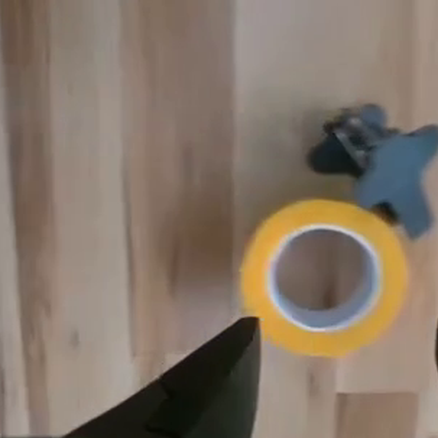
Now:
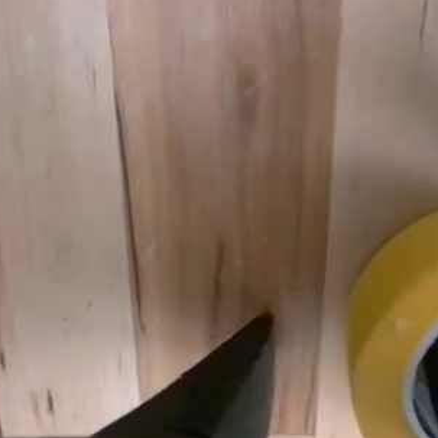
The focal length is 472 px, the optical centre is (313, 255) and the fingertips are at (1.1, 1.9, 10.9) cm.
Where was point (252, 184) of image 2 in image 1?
[192, 203]
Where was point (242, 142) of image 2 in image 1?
[186, 181]
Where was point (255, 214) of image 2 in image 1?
[194, 219]
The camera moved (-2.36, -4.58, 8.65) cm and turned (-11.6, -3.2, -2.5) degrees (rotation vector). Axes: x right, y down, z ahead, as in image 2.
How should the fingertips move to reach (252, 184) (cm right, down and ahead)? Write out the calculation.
Match in image 1: (192, 203)
Lens distortion: small
With the camera's turn undone = (192, 203) rotated by (11.6, 3.2, 2.5) degrees = (220, 99)
Shift in y = 99 − 184 = -85 px
Pixels from centre = 99 − 255 = -156 px
Depth = (focal length × move down − pixels from centre × move ahead) ÷ shift = (472 × (-4.58) − (-156) × 8.65) ÷ (-85) = (-2161.76 − (-1349.4)) ÷ (-85) = -812.36 ÷ (-85) = 9.6 cm
Right of the camera = (x − centre x) × depth ÷ focal length = (252 − 313) × 9.6 ÷ 472 = -1.2 cm
Down from the camera = (y − centre y) × depth ÷ focal length = (184 − 255) × 9.6 ÷ 472 = -1.4 cm
Offset = (right, down, depth) − fingertips = (-1.2, -1.4, 9.6) − (1.1, 1.9, 10.9) = (-2.3, -3.3, -1.3) cm
Between the fingers? no
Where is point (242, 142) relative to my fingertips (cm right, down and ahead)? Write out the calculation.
Match in image 1: (186, 181)
Lens distortion: small
With the camera's turn undone = (186, 181) rotated by (11.6, 3.2, 2.5) degrees = (213, 75)
Shift in y = 75 − 142 = -67 px
Pixels from centre = 75 − 255 = -180 px
Depth = (focal length × move down − pixels from centre × move ahead) ÷ shift = (472 × (-4.58) − (-180) × 8.65) ÷ (-67) = (-2161.76 − (-1557)) ÷ (-67) = -604.76 ÷ (-67) = 9.0 cm
Right of the camera = (x − centre x) × depth ÷ focal length = (242 − 313) × 9.0 ÷ 472 = -1.4 cm
Down from the camera = (y − centre y) × depth ÷ focal length = (142 − 255) × 9.0 ÷ 472 = -2.2 cm
Offset = (right, down, depth) − fingertips = (-1.4, -2.2, 9.0) − (1.1, 1.9, 10.9) = (-2.5, -4.1, -1.9) cm
Between the fingers? no
